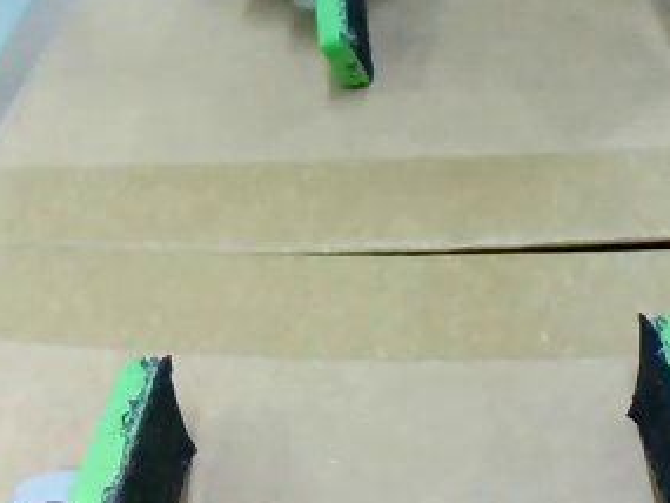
sensor-to-point x=516, y=182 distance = 186 millimetres.
distance camera to point x=262, y=179 = 199 millimetres.
point x=219, y=71 vs point x=360, y=236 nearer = Point x=360, y=236.
